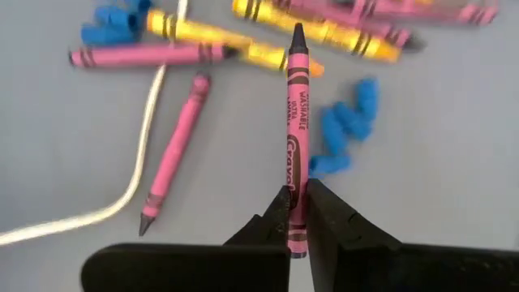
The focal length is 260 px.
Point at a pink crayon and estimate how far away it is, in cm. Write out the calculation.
Pixel: (172, 157)
Edges: (141, 235), (205, 74)
Apparent size = √((205 - 141)² + (235 - 74)²) = 173 px
Physical size ≈ 9.1 cm
Depth = focal length · physical size / apparent size = 260 · 9.1 / 173 = 13.7 cm
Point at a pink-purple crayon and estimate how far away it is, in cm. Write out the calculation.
Pixel: (143, 55)
Edges: (70, 58), (237, 51)
Apparent size = √((237 - 70)² + (58 - 51)²) = 167 px
Physical size ≈ 8.4 cm
Depth = focal length · physical size / apparent size = 260 · 8.4 / 167 = 13.1 cm
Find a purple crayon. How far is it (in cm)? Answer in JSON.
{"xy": [395, 33], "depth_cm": 13.9}
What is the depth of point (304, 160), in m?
0.100
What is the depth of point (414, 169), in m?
0.150
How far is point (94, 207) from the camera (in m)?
0.140
